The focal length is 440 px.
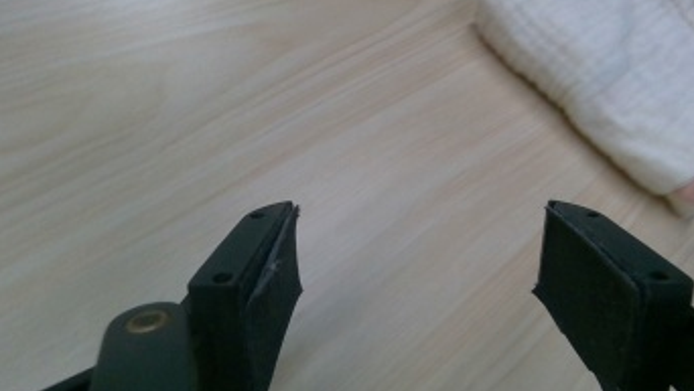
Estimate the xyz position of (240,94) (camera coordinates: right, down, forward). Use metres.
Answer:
(-0.043, -0.041, 0.184)

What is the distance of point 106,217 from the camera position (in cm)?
15.1

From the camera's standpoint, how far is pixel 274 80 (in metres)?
0.191

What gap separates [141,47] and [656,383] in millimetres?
202

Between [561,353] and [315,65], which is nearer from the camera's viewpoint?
[561,353]

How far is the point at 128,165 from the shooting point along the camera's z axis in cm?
16.1

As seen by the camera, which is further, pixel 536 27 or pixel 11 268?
pixel 536 27

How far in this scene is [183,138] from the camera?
0.170m

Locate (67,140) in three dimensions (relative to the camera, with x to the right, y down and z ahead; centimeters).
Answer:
(-9.8, -1.9, 16.2)

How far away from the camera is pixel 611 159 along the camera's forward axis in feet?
0.656

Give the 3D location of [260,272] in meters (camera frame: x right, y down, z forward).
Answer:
(-0.015, 0.014, 0.080)

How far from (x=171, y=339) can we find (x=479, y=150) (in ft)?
0.517

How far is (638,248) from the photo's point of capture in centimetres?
7.4

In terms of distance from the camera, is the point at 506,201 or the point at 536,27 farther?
the point at 536,27

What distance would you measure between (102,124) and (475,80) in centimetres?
16.2

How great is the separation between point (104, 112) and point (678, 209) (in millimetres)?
246

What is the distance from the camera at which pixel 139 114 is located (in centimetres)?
17.2

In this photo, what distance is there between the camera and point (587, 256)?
7.9cm

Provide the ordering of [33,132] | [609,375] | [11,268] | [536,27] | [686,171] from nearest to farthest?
[609,375] → [11,268] → [33,132] → [686,171] → [536,27]

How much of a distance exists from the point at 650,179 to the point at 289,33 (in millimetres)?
178

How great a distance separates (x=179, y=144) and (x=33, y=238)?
5.4 cm

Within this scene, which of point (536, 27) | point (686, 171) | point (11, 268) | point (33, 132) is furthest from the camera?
point (536, 27)

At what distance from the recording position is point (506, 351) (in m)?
0.150
